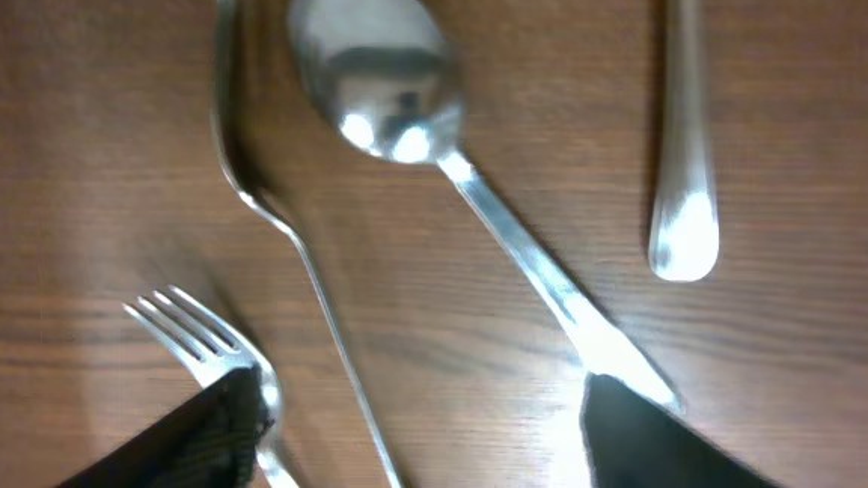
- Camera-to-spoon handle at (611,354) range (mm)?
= 171
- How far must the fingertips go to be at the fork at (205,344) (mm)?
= 111
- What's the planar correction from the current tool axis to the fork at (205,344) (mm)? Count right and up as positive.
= (-77, -44)
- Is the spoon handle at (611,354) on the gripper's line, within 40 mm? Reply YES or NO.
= NO
